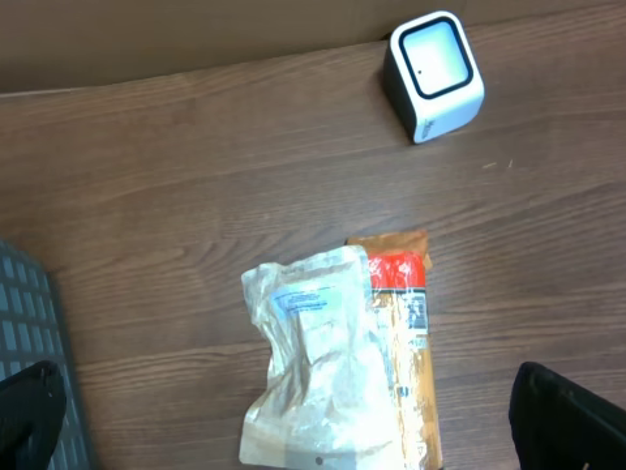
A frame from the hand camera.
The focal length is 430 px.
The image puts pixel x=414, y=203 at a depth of 53.5 cm.
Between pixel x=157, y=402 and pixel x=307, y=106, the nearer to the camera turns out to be pixel x=157, y=402.
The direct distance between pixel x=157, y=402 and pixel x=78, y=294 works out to 16.4 cm.
